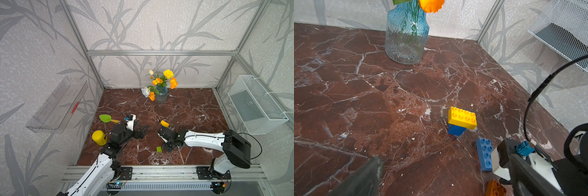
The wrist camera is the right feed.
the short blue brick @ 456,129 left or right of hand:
right
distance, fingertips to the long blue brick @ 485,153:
23 cm
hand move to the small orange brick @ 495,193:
right 10 cm, down 20 cm and forward 7 cm
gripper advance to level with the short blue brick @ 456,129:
17 cm
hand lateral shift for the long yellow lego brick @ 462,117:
right 4 cm
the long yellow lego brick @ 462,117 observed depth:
29 cm
